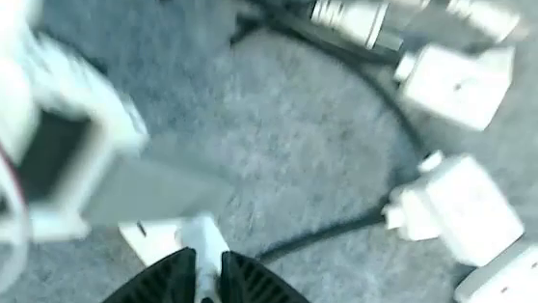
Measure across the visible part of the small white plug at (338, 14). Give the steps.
Physical size ~ 4.1 cm
Edges: (314, 7), (381, 27)
Apparent size = sqrt((381 - 314)**2 + (27 - 7)**2) = 70 px
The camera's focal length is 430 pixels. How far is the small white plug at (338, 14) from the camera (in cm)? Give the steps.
Depth = focal length * physical size / apparent size = 430 * 4.1 / 70 = 25.2 cm
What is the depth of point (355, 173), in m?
0.253
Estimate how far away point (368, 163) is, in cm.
25.4
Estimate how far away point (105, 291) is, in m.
0.230
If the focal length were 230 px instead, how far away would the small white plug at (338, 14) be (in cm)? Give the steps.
Depth = focal length * physical size / apparent size = 230 * 4.1 / 70 = 13.5 cm
